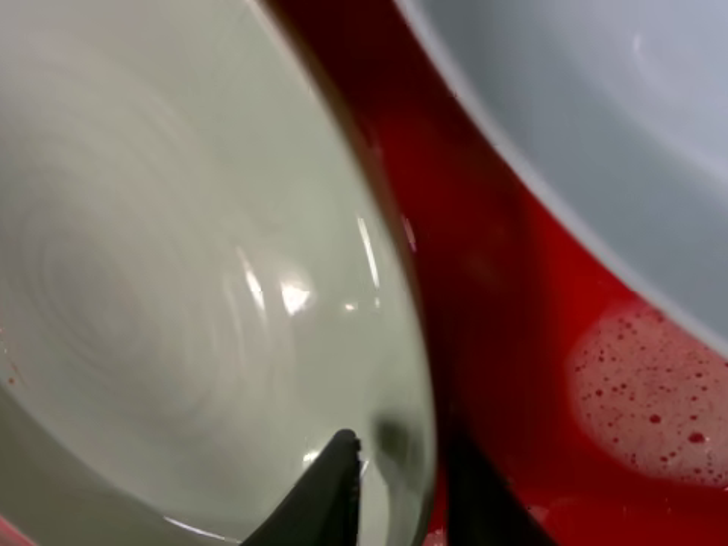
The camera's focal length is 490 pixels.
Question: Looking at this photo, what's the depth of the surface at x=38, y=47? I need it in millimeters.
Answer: 97 millimeters

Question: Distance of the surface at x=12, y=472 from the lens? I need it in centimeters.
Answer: 16.3 centimeters

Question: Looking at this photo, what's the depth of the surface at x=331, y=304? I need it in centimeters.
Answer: 9.2 centimeters

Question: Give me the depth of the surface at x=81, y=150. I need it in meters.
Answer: 0.105 meters

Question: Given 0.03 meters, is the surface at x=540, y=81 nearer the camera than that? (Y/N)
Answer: N

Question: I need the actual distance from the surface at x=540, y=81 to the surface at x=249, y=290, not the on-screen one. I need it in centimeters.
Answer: 6.6 centimeters

